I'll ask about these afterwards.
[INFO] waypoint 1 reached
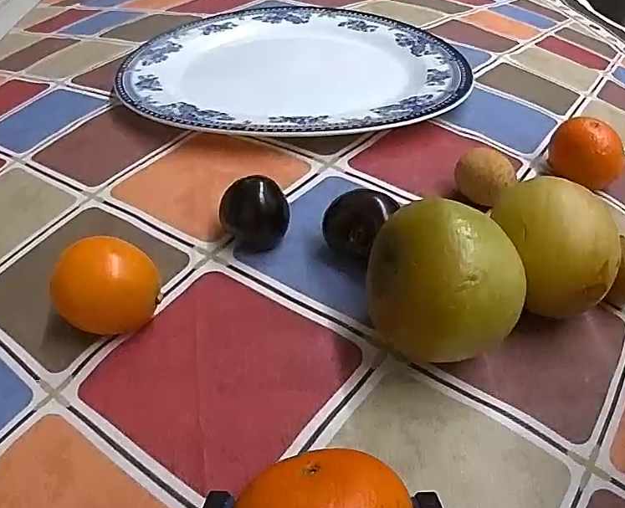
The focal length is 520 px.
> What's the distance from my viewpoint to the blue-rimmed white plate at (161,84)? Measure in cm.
28.8 cm
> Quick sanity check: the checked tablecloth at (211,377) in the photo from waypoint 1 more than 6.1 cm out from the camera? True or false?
true
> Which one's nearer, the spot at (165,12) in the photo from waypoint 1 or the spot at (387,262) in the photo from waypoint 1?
the spot at (387,262) in the photo from waypoint 1
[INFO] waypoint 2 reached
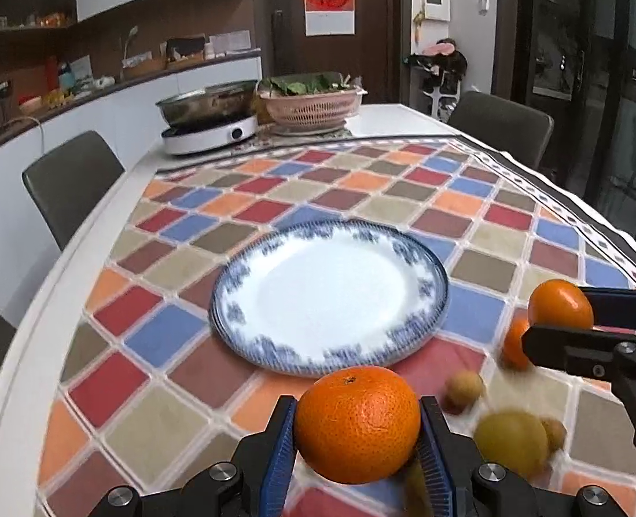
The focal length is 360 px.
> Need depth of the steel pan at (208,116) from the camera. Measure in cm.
76.1 cm
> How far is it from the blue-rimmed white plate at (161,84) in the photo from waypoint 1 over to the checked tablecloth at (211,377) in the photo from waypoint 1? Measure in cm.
20.5 cm
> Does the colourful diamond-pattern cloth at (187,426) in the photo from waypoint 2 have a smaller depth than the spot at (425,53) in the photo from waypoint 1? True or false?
true
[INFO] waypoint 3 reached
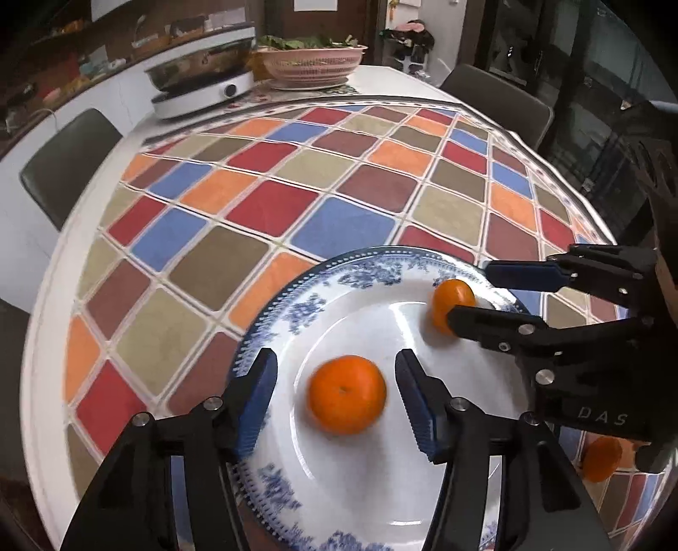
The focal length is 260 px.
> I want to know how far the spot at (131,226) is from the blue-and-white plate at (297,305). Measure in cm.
22.5 cm
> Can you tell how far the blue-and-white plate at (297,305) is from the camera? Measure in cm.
16.0 cm
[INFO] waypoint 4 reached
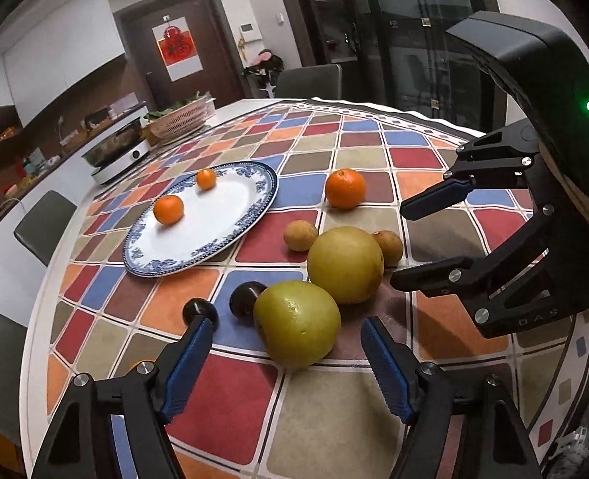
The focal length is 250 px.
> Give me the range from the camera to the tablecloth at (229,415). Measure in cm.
11.4 cm
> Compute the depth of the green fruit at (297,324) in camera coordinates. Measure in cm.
10.8 cm
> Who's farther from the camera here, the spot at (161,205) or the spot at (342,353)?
the spot at (161,205)
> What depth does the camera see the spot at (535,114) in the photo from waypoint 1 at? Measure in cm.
30.0 cm
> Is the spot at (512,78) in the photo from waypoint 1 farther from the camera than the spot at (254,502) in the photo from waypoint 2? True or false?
true
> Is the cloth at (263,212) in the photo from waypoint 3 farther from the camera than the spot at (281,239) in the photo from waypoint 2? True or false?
false
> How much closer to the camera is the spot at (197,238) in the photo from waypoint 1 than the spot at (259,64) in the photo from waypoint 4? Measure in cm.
156.1 cm
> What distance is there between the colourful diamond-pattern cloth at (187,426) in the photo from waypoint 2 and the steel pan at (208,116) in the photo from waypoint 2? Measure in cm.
72.1 cm
